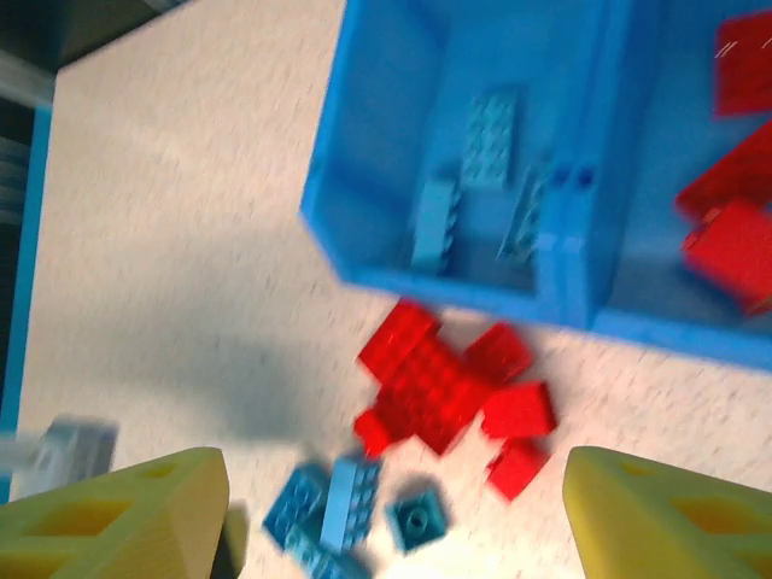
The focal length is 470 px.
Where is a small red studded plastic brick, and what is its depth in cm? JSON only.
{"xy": [521, 458], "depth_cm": 28.0}
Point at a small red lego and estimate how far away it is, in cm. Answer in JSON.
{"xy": [743, 42], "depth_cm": 25.4}
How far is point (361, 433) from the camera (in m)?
0.337
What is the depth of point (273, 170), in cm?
45.6
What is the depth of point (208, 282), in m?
0.484
